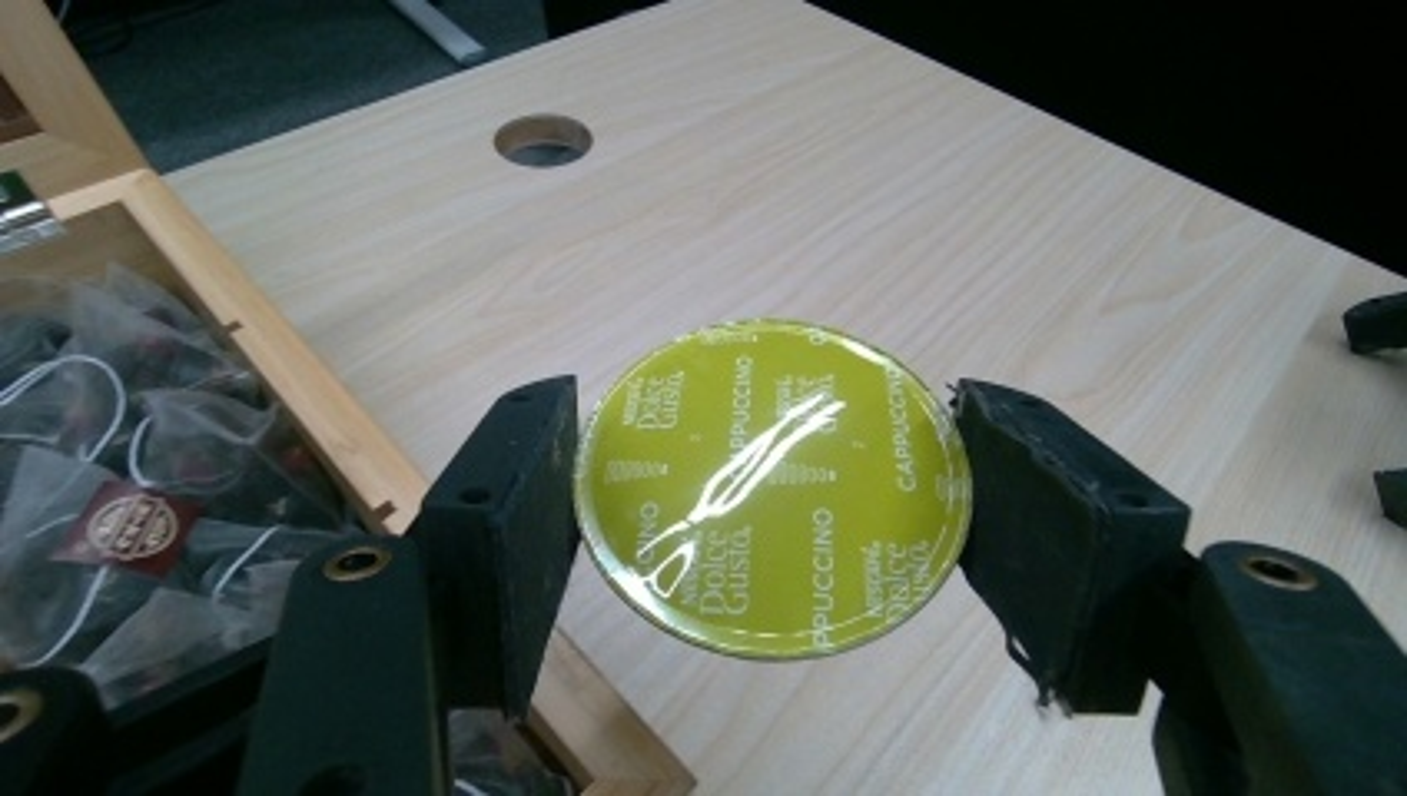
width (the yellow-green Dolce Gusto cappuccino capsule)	0.045 m.
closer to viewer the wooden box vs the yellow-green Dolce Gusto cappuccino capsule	The yellow-green Dolce Gusto cappuccino capsule.
